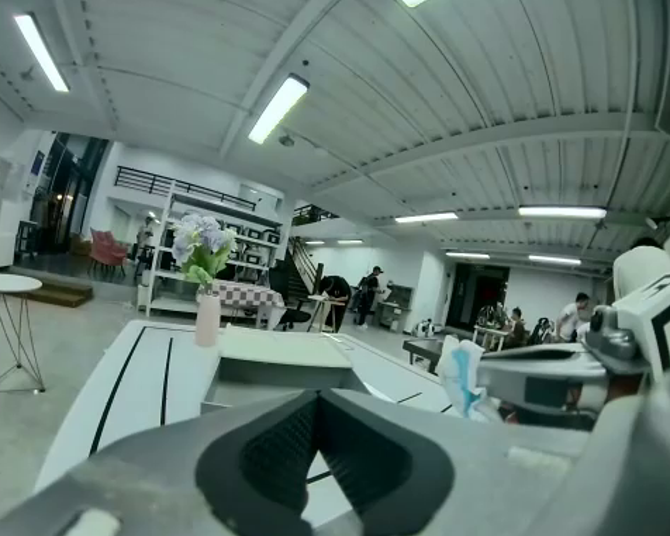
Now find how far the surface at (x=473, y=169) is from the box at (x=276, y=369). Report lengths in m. 3.29 meters
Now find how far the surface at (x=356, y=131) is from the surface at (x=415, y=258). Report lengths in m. 3.12 meters
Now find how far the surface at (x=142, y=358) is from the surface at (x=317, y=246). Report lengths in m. 5.11 meters
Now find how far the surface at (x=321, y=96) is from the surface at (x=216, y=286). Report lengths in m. 2.16 meters
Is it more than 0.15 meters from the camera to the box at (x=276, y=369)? Yep
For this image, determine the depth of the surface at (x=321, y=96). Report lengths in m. 1.85 meters
